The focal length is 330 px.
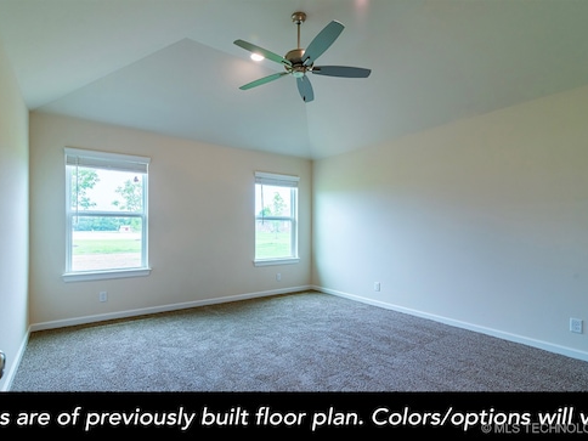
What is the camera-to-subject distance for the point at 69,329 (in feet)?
11.5

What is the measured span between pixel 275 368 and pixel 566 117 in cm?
349

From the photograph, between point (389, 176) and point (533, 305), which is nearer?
point (533, 305)

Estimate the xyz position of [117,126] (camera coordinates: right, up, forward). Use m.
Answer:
(-2.18, 1.15, 3.98)

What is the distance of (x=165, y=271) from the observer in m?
4.34

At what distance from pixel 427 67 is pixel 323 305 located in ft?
10.7

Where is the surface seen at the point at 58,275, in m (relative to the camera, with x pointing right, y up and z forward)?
(-2.64, -0.61, 3.60)

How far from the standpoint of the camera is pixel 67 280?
3.64 m

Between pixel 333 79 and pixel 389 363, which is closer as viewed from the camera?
pixel 389 363

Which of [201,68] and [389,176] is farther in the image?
[389,176]

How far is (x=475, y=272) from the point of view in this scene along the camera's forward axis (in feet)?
12.5

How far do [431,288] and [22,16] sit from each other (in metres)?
4.59

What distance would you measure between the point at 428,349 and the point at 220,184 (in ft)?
11.1

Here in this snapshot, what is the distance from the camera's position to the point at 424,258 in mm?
4280

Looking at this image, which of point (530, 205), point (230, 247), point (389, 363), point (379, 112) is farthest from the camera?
point (230, 247)

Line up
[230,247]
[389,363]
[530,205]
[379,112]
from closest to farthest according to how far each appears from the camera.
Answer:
[389,363] < [530,205] < [379,112] < [230,247]

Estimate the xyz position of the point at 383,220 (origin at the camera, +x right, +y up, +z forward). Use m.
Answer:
(1.26, 0.00, 4.76)

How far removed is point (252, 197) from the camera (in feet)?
17.1

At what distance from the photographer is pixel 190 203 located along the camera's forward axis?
4564 mm

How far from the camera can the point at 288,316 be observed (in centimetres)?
426

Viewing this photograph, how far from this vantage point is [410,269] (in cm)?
444

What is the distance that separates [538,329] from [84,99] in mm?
5236

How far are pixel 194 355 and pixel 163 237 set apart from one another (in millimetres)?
1885
